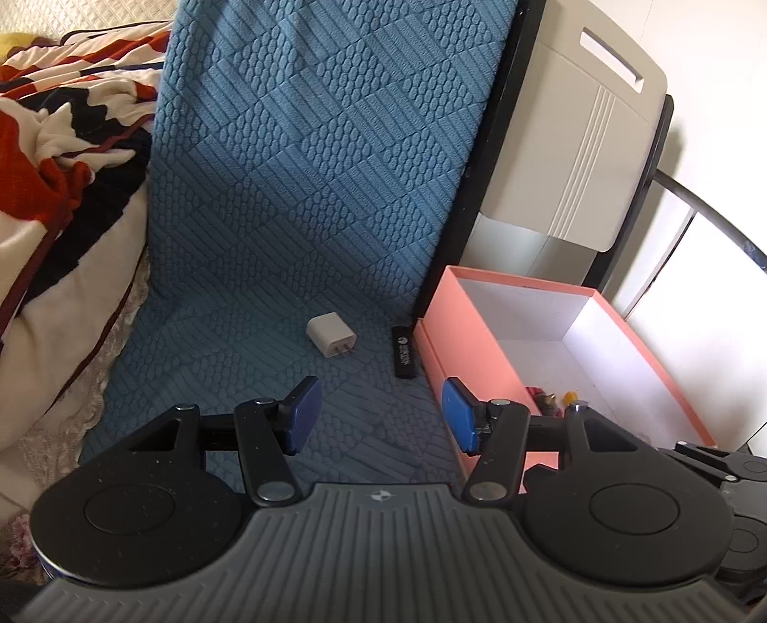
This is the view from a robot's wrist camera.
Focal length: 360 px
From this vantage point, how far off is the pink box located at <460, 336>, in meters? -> 0.398
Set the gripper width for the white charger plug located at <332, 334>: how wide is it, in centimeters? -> 4.7
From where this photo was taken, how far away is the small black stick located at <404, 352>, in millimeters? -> 461
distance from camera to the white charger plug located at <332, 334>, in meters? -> 0.426
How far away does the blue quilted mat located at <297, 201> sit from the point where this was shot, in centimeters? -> 40.0
